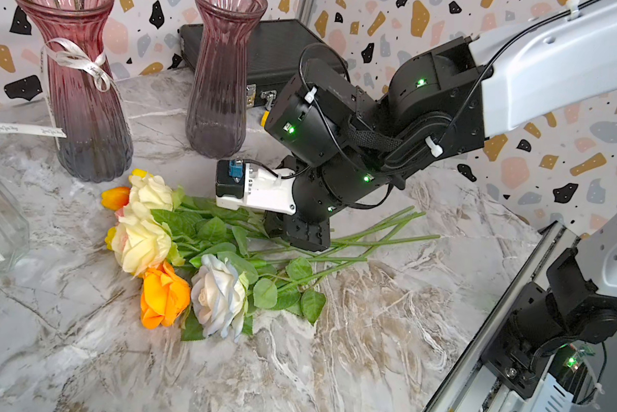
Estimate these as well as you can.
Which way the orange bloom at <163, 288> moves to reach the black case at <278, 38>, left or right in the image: right.
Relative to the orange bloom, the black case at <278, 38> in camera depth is farther.
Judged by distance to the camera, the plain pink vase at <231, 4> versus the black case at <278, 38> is closer.
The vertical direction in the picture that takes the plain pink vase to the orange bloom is down.
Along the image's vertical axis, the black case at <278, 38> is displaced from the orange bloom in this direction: up.
